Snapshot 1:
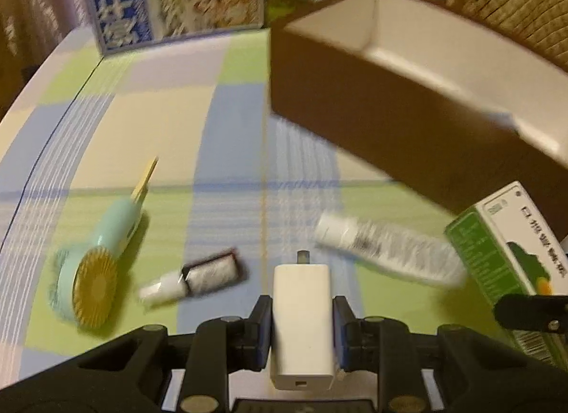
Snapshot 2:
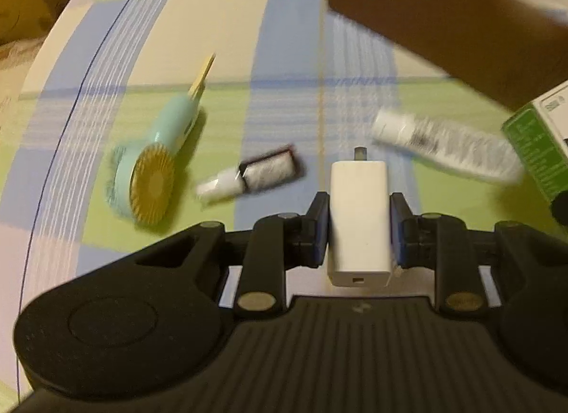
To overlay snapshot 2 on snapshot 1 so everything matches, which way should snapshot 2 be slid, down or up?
Down

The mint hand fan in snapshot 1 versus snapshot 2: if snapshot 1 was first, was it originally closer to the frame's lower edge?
Yes

